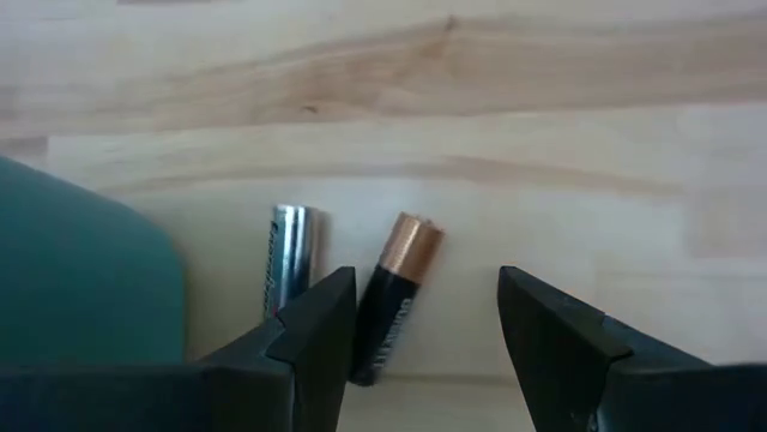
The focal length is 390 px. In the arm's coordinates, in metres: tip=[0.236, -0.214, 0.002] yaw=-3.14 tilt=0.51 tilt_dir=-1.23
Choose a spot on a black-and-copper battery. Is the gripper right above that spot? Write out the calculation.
Black-and-copper battery: pixel (414, 241)
Where the gripper would land: (427, 284)
Gap right in the picture ≈ -0.003 m
Gap up in the picture ≈ 0.012 m
Picture right, in the arm's axes = (cos(yaw), sin(yaw)) = (cos(-3.14), sin(-3.14)) = (-1.000, -0.002)
Picture up, in the arm's axes = (-sin(yaw), cos(yaw)) = (0.002, -1.000)
Move = gap right × picture right + gap up × picture up = -0.003 × (-1.000, -0.002) + 0.012 × (0.002, -1.000) = (0.003, -0.012) m
New position = tip + move = (0.236, -0.214) + (0.003, -0.012) = (0.239, -0.226) m
Distance to move = √(0.003² + (-0.012)²) = 0.012 m
Lined up (within 0.02 m)? 0.012 < 0.02, so yes
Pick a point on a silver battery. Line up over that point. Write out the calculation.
Silver battery: pixel (296, 220)
Where the gripper would land: (427, 284)
Gap right in the picture ≈ -0.037 m
Gap up in the picture ≈ 0.019 m
Picture right, in the arm's axes = (cos(yaw), sin(yaw)) = (cos(-3.14), sin(-3.14)) = (-1.000, -0.002)
Picture up, in the arm's axes = (-sin(yaw), cos(yaw)) = (0.002, -1.000)
Move = gap right × picture right + gap up × picture up = -0.037 × (-1.000, -0.002) + 0.019 × (0.002, -1.000) = (0.037, -0.019) m
New position = tip + move = (0.236, -0.214) + (0.037, -0.019) = (0.273, -0.233) m
Distance to move = √(0.037² + (-0.019)²) = 0.042 m
Lined up to begin with (within 0.02 m)? 0.042 ≥ 0.02, so no
